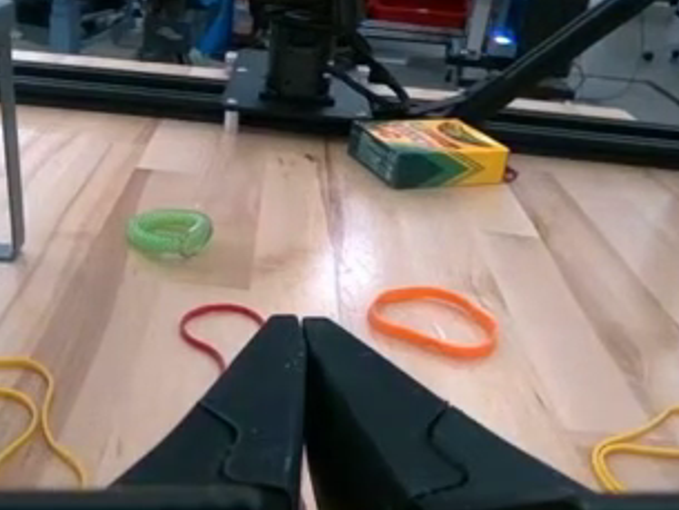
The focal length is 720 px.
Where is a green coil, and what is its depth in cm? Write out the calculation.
Location: (170, 232)
Edges: (128, 233), (212, 233)
Apparent size = 212 - 128 = 84 px
Actual size: about 4.9 cm
Distance from the camera = focal length * actual size / apparent size = 720 * 4.9 / 84 = 42.0 cm
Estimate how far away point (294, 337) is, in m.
0.10
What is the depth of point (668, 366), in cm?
34.8
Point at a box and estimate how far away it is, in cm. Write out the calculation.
Location: (421, 154)
Edges: (352, 154), (508, 154)
Apparent size = 508 - 352 = 156 px
Actual size: about 11.5 cm
Distance from the camera = focal length * actual size / apparent size = 720 * 11.5 / 156 = 53.1 cm
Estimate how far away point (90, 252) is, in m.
0.41
